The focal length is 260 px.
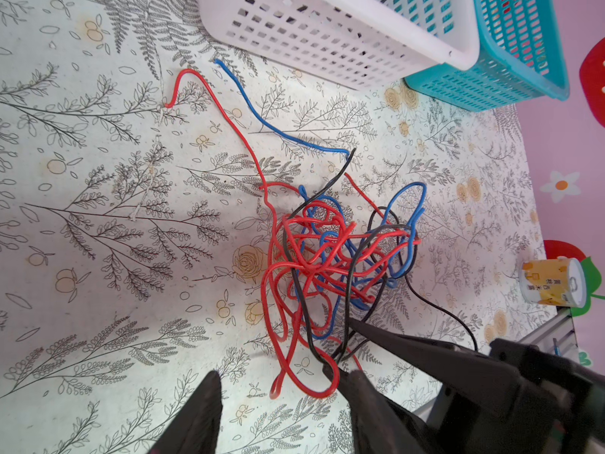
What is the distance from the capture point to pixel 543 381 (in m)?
0.13

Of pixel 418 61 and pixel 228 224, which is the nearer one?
pixel 228 224

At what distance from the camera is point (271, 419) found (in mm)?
200

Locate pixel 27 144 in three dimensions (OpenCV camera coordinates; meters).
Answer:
(-0.167, -0.047, 0.146)

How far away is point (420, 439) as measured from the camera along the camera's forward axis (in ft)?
0.45

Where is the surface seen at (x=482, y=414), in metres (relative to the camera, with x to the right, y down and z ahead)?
(0.088, 0.087, 0.128)

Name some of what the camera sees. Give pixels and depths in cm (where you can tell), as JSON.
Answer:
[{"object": "cables", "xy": [326, 252]}, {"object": "floral table", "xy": [90, 275], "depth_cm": 15.2}]

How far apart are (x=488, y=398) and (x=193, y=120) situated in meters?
0.24

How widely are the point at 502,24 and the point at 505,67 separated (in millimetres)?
239

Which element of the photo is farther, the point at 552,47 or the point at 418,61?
the point at 552,47

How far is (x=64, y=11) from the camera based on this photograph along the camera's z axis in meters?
0.17

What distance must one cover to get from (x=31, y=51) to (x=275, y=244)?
0.20 metres

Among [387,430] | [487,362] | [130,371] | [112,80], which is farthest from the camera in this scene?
[112,80]

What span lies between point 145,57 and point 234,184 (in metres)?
0.11

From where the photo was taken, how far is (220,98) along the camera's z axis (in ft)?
0.72

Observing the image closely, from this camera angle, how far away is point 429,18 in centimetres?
27.5

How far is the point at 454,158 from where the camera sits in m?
0.41

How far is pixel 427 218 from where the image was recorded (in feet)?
1.16
